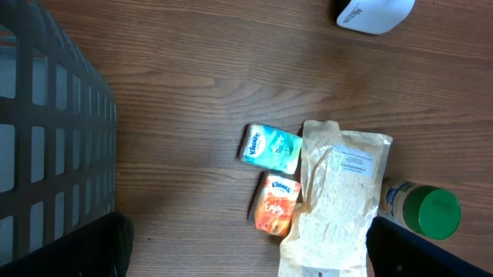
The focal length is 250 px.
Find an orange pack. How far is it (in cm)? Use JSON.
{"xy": [274, 202], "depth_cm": 33.2}
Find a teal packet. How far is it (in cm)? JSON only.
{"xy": [269, 151], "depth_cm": 32.7}
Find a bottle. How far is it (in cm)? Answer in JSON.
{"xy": [421, 207], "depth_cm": 31.1}
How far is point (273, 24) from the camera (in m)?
0.36
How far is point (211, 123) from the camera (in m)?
0.34
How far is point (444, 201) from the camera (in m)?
0.32
